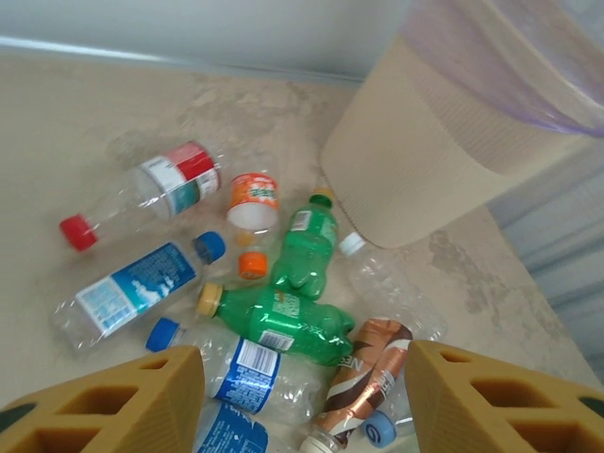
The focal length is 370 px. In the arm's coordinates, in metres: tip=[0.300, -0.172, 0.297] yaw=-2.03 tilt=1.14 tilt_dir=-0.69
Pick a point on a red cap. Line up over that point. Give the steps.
Red cap: pixel (76, 230)
Spot straight below the gripper: (145, 446)
Error right in the image ≈ -0.102 m
Error up in the image ≈ 0.157 m
Image right, in the arm's axes = (cos(yaw), sin(yaw)) = (cos(-2.03), sin(-2.03)) = (-0.443, -0.896)
Image up, in the arm's axes = (-sin(yaw), cos(yaw)) = (0.896, -0.443)
Move = error right × image right + error up × image up = -0.102 × (-0.443, -0.896) + 0.157 × (0.896, -0.443) = (0.186, 0.022) m
Goal = tip + move = (0.300, -0.172) + (0.186, 0.022) = (0.486, -0.150) m
Length of the move = √(0.186² + 0.022²) = 0.187 m
Lined up already (within 0.02 m)? 0.187 ≥ 0.02, so no
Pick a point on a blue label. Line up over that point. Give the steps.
Blue label: pixel (248, 382)
Spot straight below the gripper: (145, 446)
Error right in the image ≈ 0.065 m
Error up in the image ≈ 0.047 m
Image right, in the arm's axes = (cos(yaw), sin(yaw)) = (cos(-2.03), sin(-2.03)) = (-0.443, -0.896)
Image up, in the arm's axes = (-sin(yaw), cos(yaw)) = (0.896, -0.443)
Move = error right × image right + error up × image up = 0.065 × (-0.443, -0.896) + 0.047 × (0.896, -0.443) = (0.013, -0.079) m
Goal = tip + move = (0.300, -0.172) + (0.013, -0.079) = (0.313, -0.251) m
Length of the move = √(0.013² + (-0.079)²) = 0.080 m
Lined up already (within 0.02 m)? 0.080 ≥ 0.02, so no
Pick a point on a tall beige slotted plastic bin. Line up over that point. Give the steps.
Tall beige slotted plastic bin: pixel (418, 151)
Spot straight below the gripper: (145, 446)
Error right in the image ≈ 0.200 m
Error up in the image ≈ 0.280 m
Image right, in the arm's axes = (cos(yaw), sin(yaw)) = (cos(-2.03), sin(-2.03)) = (-0.443, -0.896)
Image up, in the arm's axes = (-sin(yaw), cos(yaw)) = (0.896, -0.443)
Move = error right × image right + error up × image up = 0.200 × (-0.443, -0.896) + 0.280 × (0.896, -0.443) = (0.162, -0.303) m
Goal = tip + move = (0.300, -0.172) + (0.162, -0.303) = (0.462, -0.475) m
Length of the move = √(0.162² + (-0.303)²) = 0.344 m
Lined up already (within 0.02 m)? 0.344 ≥ 0.02, so no
